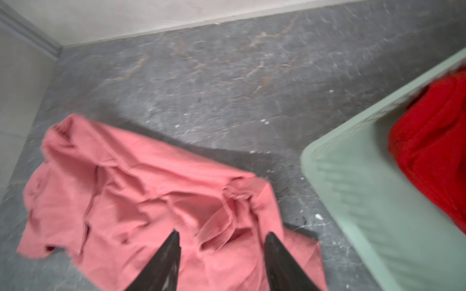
Query: Compared with the pale green basket located at (408, 243), is the pink cloth located at (115, 188) closer to the camera or farther from it?
Result: farther
Query: Is the pink cloth located at (115, 188) right or left of the gripper's fingertips from this viewpoint?
Result: left
Query: Would translating the gripper in the image's +x direction increase its horizontal distance from the pale green basket located at (408, 243)? (yes/no)
Result: no
Query: Judging by the image, which way, down or up, should the pink cloth located at (115, 188) go to reach the pale green basket located at (408, 243)?
Result: down
